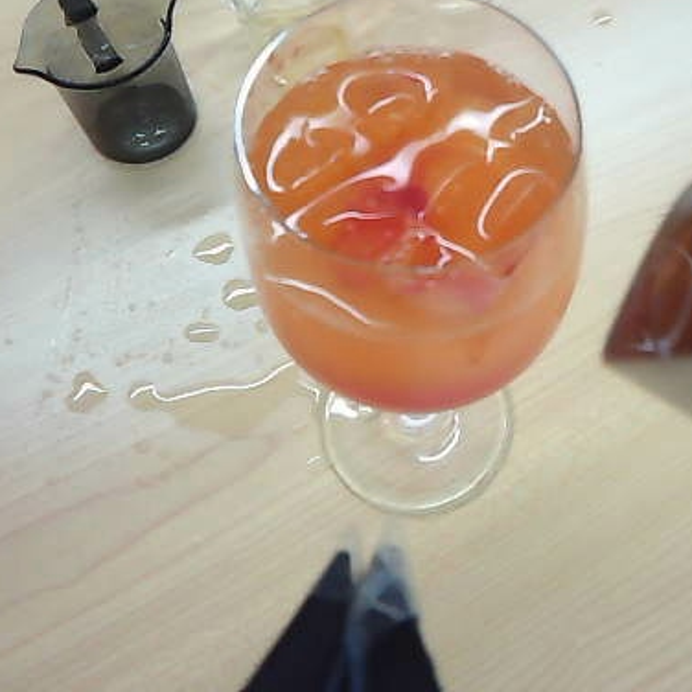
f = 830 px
remaining stroke from the fingertips to the goblet seen at (411,240) ... 8.2 cm
